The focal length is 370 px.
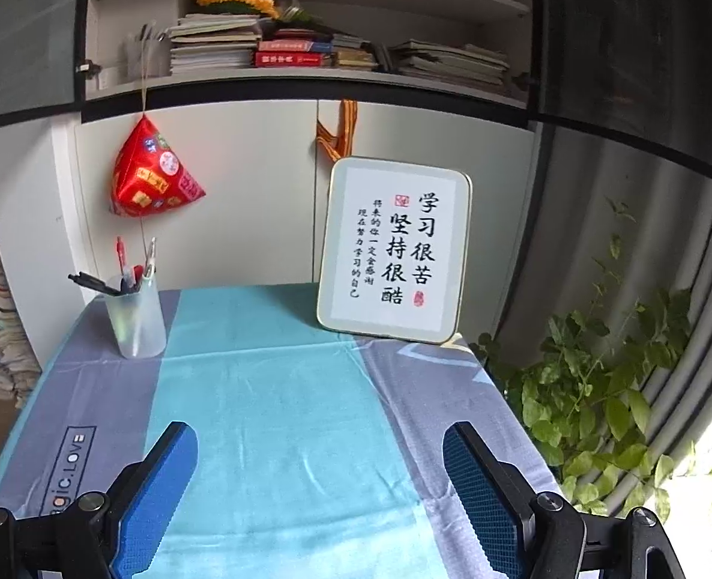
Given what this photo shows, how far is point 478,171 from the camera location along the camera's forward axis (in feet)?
2.629

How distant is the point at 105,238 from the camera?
0.689 meters

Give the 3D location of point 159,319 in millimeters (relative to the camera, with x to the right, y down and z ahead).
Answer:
(-246, 34, 419)

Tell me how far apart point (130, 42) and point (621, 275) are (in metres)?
1.144

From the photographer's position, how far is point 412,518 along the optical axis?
26.4 cm

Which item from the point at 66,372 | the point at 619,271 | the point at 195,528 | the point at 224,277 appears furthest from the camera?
the point at 224,277

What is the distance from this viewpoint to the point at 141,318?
388 mm

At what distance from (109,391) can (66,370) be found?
0.090 metres

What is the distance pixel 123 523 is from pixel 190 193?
70.5 centimetres

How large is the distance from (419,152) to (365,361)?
50.7 cm

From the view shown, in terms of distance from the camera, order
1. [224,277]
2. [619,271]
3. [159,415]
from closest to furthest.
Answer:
[159,415] < [619,271] < [224,277]

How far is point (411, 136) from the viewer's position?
73.6cm

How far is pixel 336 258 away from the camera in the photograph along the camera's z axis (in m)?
0.497

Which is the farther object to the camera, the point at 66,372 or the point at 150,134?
the point at 150,134

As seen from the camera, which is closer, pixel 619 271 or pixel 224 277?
pixel 619 271

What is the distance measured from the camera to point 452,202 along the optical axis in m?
0.484

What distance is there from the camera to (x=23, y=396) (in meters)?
0.825

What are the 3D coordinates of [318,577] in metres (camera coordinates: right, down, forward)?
(-0.023, 0.211, 0.211)

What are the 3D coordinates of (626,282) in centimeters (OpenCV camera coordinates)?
(55.6, -2.9, 61.1)

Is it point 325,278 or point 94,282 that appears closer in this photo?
point 94,282

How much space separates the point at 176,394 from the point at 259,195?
481 millimetres

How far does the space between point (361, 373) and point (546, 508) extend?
0.370m

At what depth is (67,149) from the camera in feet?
1.857
